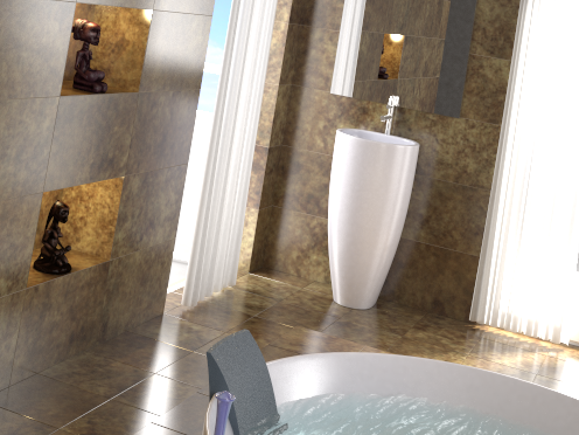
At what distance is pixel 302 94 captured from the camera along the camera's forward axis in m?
5.99

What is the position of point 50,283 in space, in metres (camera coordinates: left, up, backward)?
(0.92, -0.24, -4.11)

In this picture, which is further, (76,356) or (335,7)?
(335,7)

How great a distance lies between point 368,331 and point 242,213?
884mm

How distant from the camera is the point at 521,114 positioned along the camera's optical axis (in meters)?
5.49

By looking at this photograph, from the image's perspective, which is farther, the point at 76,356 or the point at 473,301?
the point at 473,301

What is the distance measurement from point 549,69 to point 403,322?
60.3 inches

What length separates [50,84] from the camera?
3.74 meters

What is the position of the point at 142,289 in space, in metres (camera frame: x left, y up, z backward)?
(0.66, -0.31, -4.86)

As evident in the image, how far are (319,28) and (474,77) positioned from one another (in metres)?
0.96

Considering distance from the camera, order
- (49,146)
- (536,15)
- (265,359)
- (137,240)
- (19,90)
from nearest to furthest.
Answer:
(19,90) < (49,146) < (265,359) < (137,240) < (536,15)

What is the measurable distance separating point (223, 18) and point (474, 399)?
2.58 meters

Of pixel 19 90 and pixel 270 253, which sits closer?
pixel 19 90

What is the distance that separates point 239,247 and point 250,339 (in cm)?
167

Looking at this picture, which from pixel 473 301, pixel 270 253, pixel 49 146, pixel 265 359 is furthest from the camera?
pixel 270 253

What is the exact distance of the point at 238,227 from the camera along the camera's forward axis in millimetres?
5598

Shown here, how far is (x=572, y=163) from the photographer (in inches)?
214

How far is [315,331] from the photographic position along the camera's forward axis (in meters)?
4.83

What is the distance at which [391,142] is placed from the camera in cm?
577

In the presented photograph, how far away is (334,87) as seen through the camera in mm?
5902

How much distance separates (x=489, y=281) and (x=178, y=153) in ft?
6.26

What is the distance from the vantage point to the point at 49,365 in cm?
427

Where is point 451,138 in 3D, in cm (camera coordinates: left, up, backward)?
(-90, 43, -570)
